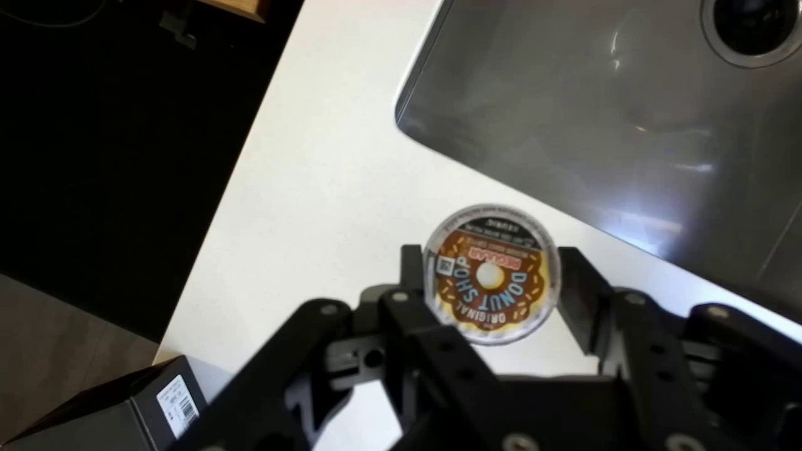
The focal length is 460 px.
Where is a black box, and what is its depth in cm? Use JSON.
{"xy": [129, 415], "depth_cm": 26.7}
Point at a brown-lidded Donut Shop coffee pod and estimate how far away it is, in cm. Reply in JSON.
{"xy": [491, 257], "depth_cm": 15.8}
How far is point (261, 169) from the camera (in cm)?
31.5
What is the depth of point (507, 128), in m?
0.478
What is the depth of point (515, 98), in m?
0.475
